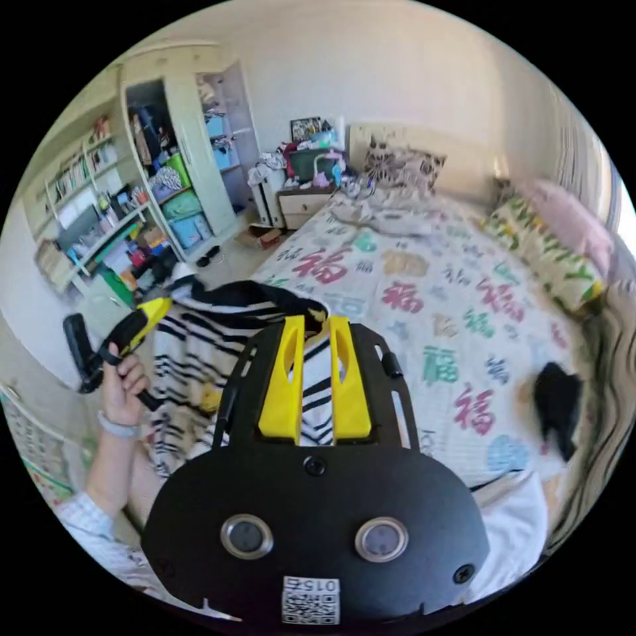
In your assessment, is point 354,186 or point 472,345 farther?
point 354,186

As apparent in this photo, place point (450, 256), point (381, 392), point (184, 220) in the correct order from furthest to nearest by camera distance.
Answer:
point (184, 220) > point (450, 256) > point (381, 392)

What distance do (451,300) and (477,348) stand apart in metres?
0.172

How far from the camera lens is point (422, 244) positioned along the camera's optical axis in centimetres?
69.7

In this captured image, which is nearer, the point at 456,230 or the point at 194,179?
the point at 456,230

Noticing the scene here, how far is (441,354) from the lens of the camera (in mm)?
383

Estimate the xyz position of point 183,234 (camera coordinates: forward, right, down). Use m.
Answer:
(1.671, -1.511, -1.003)

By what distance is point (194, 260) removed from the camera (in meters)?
1.844

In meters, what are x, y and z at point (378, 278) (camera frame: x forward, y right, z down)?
(0.579, 0.205, -0.143)

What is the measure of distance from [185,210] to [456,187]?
272.6cm

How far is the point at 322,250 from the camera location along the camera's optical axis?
0.738 metres

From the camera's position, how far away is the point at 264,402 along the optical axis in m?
0.068

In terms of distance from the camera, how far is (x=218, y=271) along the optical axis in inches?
66.81

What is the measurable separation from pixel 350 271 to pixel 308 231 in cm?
42.7

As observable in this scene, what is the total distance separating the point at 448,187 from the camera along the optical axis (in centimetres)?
115.5

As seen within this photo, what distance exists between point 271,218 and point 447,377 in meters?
2.055

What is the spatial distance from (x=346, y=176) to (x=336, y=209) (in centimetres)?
67.0

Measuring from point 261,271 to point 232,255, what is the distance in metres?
1.446

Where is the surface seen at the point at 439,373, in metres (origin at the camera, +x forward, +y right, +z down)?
(0.354, 0.276, 0.115)

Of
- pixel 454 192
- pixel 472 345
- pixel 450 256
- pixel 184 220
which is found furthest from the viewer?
pixel 184 220

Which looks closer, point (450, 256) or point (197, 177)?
point (450, 256)

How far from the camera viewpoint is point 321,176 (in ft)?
4.412

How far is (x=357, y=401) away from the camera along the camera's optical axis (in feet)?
0.223
